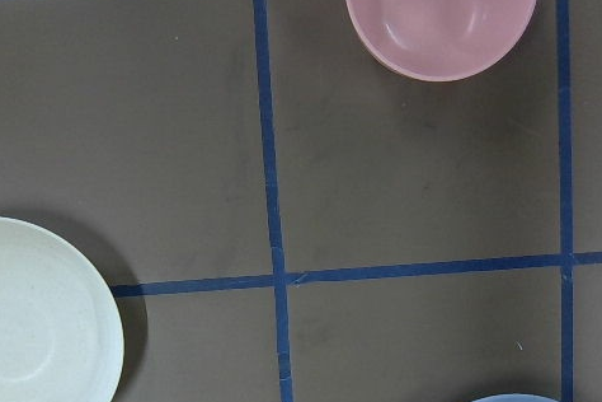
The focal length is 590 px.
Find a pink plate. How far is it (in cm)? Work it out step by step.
Location: (429, 31)
Edge pixels: (357, 32), (522, 32)
Size in pixels = 522 - 357 = 165 px
Real size: about 11.8 cm
Depth = focal length * real size / size in pixels = 590 * 11.8 / 165 = 42.2 cm
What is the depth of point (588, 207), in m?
0.484
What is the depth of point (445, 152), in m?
0.477
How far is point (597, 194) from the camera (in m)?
0.483
